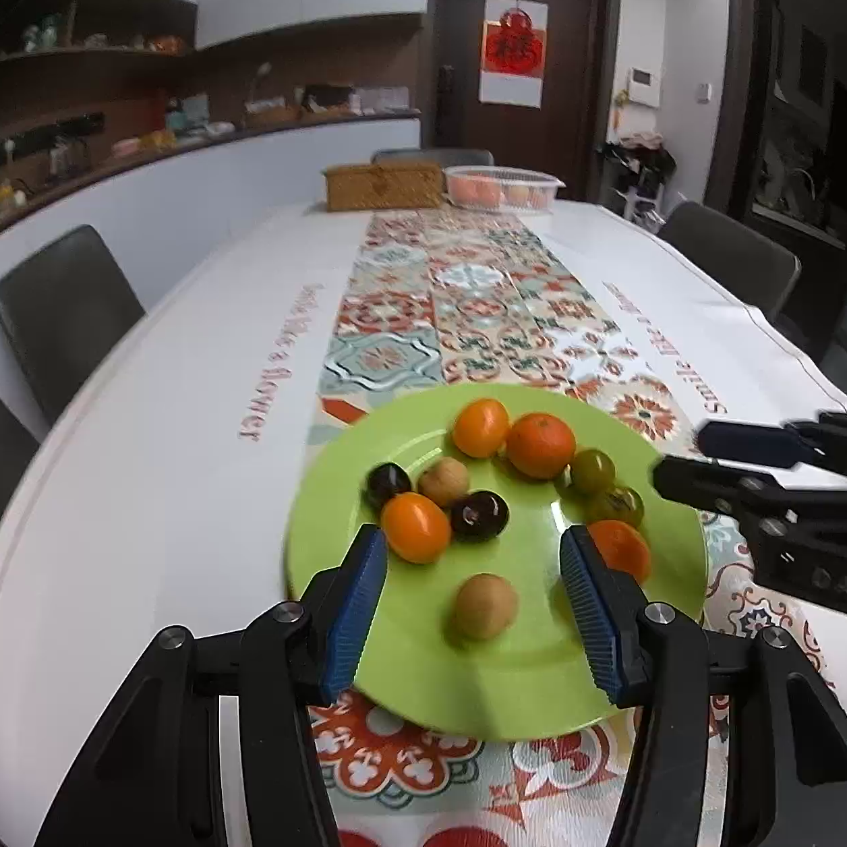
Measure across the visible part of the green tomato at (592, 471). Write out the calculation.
Real size ≈ 2.5 cm
Opposite edges: (571, 471), (615, 471)
Size in the image = 615 − 571 = 44 px
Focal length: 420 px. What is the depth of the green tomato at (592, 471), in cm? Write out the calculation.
Distance from the camera = focal length × real size ÷ size in the image = 420 × 2.5 ÷ 44 = 23.9 cm
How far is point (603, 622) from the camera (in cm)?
7.9
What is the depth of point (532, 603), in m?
0.185
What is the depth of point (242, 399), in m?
0.294
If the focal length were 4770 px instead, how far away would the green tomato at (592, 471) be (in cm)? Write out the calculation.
Distance from the camera = focal length × real size ÷ size in the image = 4770 × 2.5 ÷ 44 = 271.0 cm
